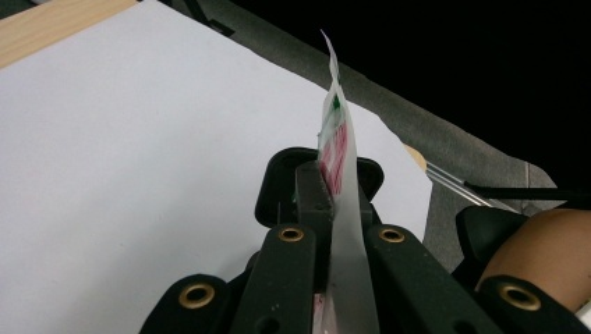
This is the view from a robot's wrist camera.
the spot at [421, 263] depth value: 6.2 centimetres
greater camera distance (the spot at [568, 238], the spot at [188, 80]): The spot at [188, 80]
depth to the spot at [358, 287]: 6.8 centimetres
camera depth of the spot at [439, 163]: 139.4 centimetres
the spot at [124, 152] observed depth: 31.6 centimetres
Euclidean distance the spot at [188, 80] to the spot at [421, 263]: 39.6 centimetres
